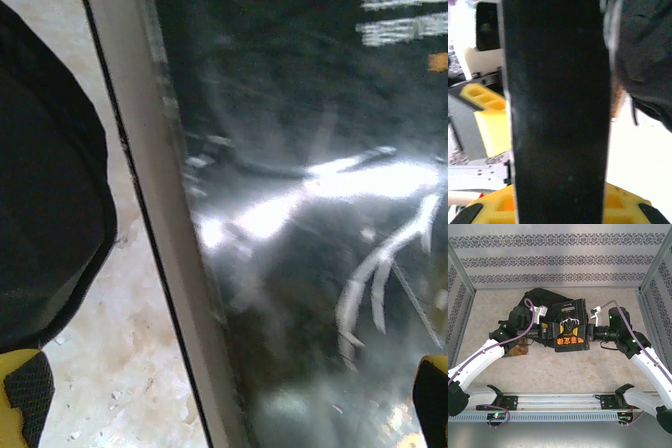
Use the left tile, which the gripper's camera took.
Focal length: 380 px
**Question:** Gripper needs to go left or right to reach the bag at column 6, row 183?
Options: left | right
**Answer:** left

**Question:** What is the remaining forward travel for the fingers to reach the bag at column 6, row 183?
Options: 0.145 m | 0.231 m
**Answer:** 0.145 m

